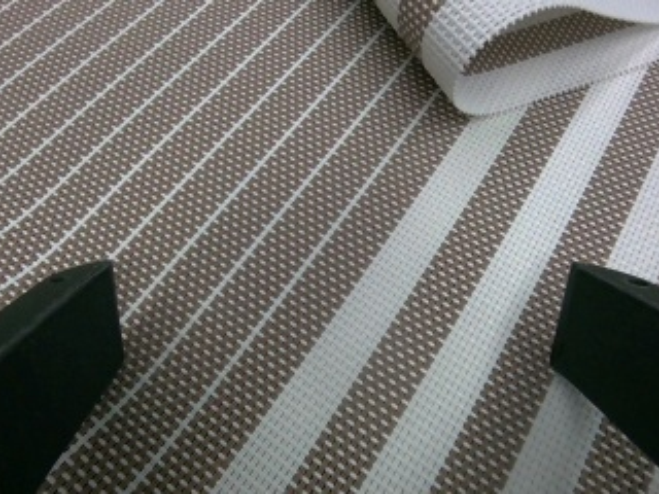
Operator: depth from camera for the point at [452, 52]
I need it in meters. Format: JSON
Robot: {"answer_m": 0.114}
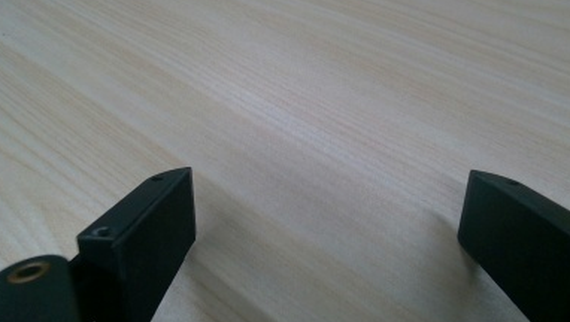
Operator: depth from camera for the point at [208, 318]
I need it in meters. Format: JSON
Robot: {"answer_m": 0.094}
